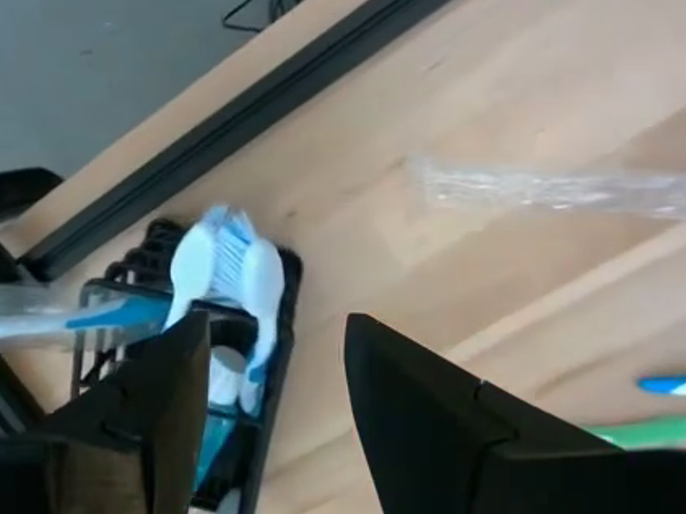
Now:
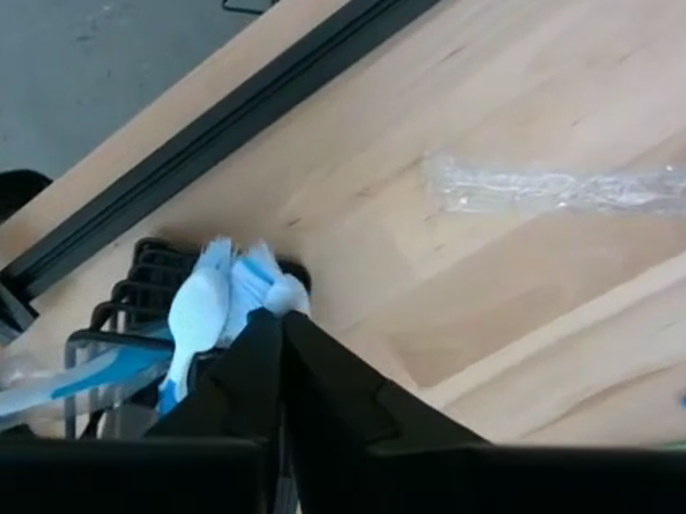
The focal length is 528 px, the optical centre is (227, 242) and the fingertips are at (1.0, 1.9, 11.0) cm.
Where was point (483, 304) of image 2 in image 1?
[461, 291]
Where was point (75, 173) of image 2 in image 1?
[90, 169]
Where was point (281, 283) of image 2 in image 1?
[257, 245]
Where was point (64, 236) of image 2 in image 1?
[79, 225]
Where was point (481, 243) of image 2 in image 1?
[458, 235]
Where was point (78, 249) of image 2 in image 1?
[91, 238]
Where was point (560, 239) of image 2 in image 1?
[527, 233]
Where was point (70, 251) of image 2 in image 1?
[84, 239]
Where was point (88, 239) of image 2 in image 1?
[100, 229]
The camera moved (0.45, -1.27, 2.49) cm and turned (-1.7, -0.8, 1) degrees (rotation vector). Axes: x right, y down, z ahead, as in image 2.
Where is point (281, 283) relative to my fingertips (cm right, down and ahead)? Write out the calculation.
Match in image 1: (257, 245)
Lens distortion: small
Without the rotation = (257, 245) rotated by (1.7, 0.8, -1) degrees = (264, 229)
Shift in y = 229 - 283 = -54 px
Pixels from centre = 229 - 242 = -13 px
Depth = (focal length × move down - pixels from centre × move ahead) / shift = (528 × (-1.27) - (-13) × 2.49) / (-54) = (-670.56 - (-32.37)) / (-54) = -638.19 / (-54) = 11.8 cm
Right of the camera = (x - centre x) × depth / focal length = (281 - 227) × 11.8 / 528 = 1.2 cm
Down from the camera = (y - centre y) × depth / focal length = (283 - 242) × 11.8 / 528 = 0.9 cm
Offset = (right, down, depth) - fingertips = (1.2, 0.9, 11.8) - (1.0, 1.9, 11.0) = (0.2, -1.0, 0.8) cm
Between the fingers? maybe
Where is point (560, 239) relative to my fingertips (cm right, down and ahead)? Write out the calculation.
Match in image 1: (527, 233)
Lens distortion: small
Without the rotation = (527, 233) rotated by (1.7, 0.8, -1) degrees = (537, 212)
Shift in y = 212 - 239 = -27 px
Pixels from centre = 212 - 242 = -30 px
Depth = (focal length × move down - pixels from centre × move ahead) / shift = (528 × (-1.27) - (-30) × 2.49) / (-27) = (-670.56 - (-74.7)) / (-27) = -595.86 / (-27) = 22.1 cm
Right of the camera ≈ 14.1 cm
Down from the camera ≈ -0.1 cm
Offset = (right, down, depth) - fingertips = (14.1, -0.1, 22.1) - (1.0, 1.9, 11.0) = (13.1, -2.0, 11.1) cm
Between the fingers? no
